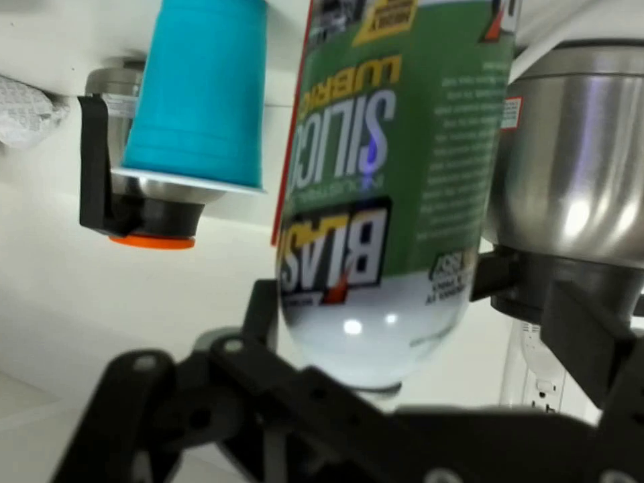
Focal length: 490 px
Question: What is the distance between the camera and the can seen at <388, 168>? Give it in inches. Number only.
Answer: 5.2

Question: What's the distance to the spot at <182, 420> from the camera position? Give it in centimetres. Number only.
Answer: 11.1

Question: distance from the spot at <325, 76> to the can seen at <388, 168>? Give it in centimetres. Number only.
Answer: 3.3

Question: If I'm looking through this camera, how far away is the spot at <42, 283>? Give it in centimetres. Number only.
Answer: 77.1

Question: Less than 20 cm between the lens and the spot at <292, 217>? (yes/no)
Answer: yes

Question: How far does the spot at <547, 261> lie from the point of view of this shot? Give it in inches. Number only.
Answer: 12.3

